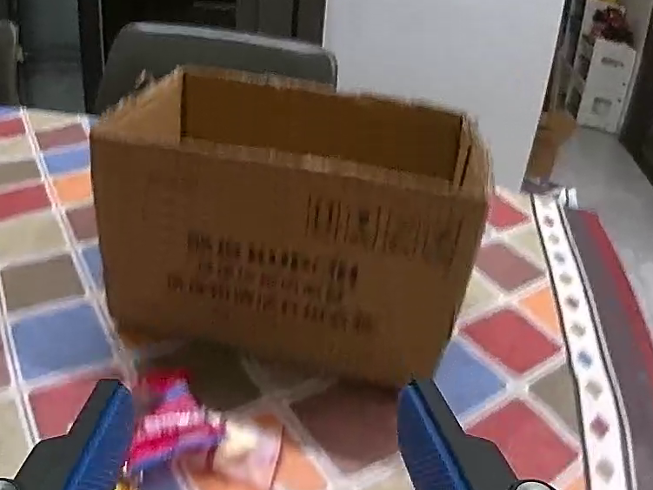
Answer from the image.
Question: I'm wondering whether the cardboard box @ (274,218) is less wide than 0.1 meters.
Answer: no

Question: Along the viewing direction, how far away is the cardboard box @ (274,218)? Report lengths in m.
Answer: about 0.289 meters

